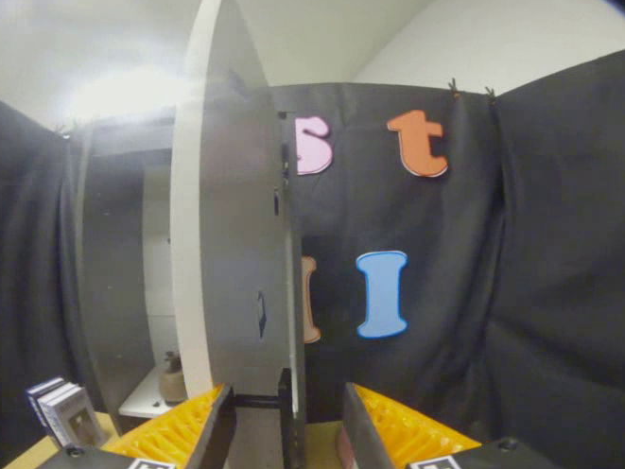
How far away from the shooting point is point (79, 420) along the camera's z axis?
0.515 meters

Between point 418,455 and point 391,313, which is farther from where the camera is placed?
point 391,313

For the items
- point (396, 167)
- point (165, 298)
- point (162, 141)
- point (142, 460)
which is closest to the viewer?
point (142, 460)

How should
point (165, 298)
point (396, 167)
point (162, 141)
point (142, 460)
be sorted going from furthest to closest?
point (396, 167), point (165, 298), point (162, 141), point (142, 460)

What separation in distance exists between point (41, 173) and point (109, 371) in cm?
89.3

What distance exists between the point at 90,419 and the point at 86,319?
0.550 metres

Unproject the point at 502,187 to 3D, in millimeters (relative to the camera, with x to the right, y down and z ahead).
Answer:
(669, -207, 938)

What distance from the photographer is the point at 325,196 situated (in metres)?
0.960

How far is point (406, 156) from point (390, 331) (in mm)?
657

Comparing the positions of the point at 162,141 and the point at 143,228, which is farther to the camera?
the point at 143,228

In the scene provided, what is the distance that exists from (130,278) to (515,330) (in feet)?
3.645

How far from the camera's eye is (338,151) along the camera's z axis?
3.180ft

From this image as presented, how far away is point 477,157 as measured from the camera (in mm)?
950

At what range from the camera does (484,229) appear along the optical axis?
3.045 ft

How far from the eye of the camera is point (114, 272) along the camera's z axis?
20.91 inches

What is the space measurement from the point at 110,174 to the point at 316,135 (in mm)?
660

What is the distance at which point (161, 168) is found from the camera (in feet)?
2.397

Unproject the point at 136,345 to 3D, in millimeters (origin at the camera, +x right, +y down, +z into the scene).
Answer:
(-404, 284, 585)

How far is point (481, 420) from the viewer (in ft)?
2.618

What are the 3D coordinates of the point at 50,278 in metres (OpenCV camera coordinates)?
(-0.926, 0.148, 0.798)

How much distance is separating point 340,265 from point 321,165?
364 millimetres

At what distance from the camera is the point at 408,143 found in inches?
38.59

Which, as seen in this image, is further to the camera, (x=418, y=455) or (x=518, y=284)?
(x=518, y=284)
